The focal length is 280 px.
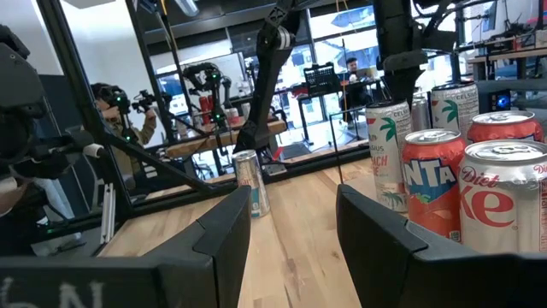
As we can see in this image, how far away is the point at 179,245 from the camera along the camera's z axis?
0.202 feet

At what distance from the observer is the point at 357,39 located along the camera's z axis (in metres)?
3.52

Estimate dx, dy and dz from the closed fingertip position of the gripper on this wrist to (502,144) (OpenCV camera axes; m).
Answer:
(0.177, -0.029, 0.118)

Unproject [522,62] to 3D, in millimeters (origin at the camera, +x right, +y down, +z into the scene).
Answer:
(2535, -958, 2816)

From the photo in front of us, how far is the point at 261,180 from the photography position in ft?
1.86

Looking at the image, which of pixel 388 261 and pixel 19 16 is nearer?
pixel 388 261

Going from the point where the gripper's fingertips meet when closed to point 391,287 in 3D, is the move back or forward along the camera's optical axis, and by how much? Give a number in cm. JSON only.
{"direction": "back", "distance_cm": 3.6}

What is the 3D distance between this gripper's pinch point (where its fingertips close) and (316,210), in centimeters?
45.2

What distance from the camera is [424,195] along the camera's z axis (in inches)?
10.85

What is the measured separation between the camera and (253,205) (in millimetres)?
567

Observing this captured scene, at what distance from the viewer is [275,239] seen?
1.586ft

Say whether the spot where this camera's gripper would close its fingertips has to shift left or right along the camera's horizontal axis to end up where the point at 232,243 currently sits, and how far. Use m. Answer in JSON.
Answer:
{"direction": "left", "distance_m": 0.021}

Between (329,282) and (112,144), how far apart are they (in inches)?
23.94

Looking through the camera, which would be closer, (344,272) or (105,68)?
(344,272)

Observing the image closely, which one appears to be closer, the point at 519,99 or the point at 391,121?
the point at 391,121

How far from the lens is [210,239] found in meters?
0.07

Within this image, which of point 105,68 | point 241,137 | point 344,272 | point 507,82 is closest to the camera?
point 344,272

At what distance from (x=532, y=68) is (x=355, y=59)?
5.879ft

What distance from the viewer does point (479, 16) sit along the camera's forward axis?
3.24 meters

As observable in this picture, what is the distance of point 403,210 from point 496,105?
3411 mm

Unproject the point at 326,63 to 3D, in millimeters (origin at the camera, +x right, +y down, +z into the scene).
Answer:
(639, -1131, 3386)

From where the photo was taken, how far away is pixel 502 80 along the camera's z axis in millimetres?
2859

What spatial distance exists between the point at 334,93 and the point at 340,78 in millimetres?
213

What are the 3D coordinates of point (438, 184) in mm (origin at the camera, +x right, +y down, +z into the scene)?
(158, 26, 265)

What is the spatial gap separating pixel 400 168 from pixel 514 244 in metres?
0.14

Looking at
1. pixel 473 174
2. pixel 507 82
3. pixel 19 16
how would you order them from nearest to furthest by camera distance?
pixel 473 174, pixel 19 16, pixel 507 82

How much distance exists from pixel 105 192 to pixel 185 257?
73.1 centimetres
